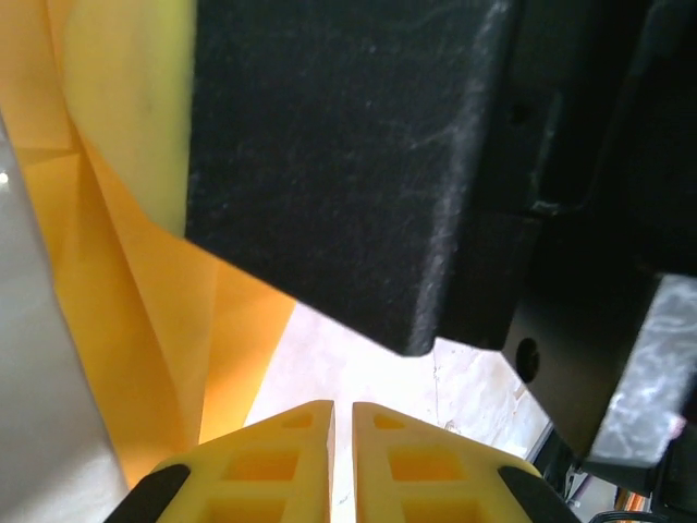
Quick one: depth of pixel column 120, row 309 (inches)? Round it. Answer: 4 inches
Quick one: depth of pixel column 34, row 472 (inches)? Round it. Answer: 3 inches
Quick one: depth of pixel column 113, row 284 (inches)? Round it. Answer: 3 inches
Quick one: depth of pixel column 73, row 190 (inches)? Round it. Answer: 3 inches
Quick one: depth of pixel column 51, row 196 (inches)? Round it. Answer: 3 inches
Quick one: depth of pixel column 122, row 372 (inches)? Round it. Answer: 4 inches
